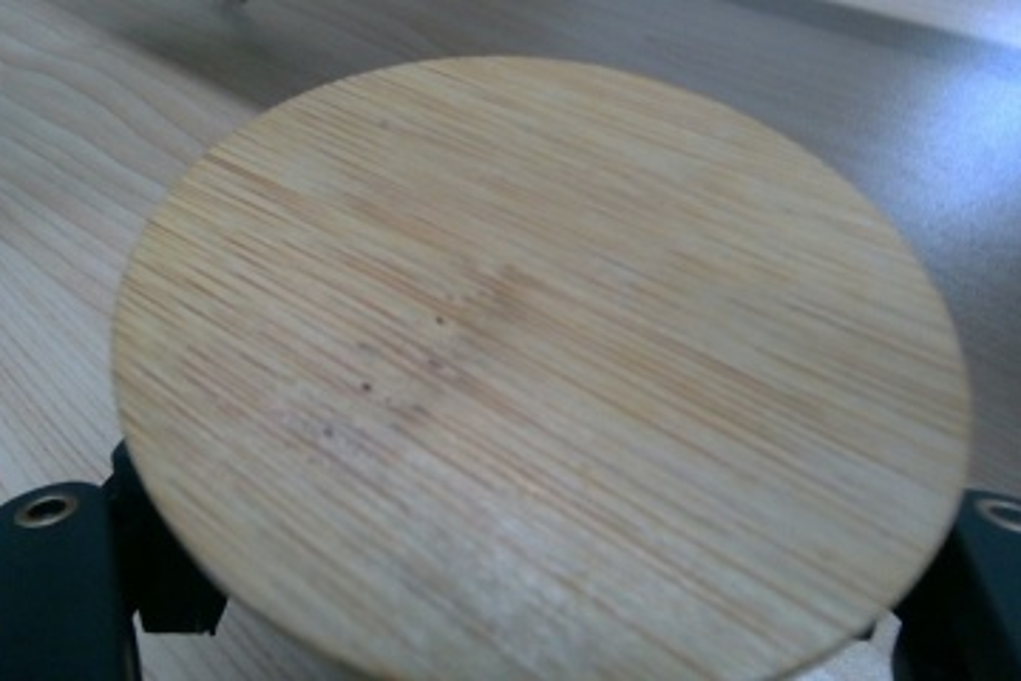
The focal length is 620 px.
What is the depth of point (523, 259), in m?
0.077
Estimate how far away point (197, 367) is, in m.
0.070
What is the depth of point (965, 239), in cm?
19.4
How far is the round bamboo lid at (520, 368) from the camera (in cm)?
6.9
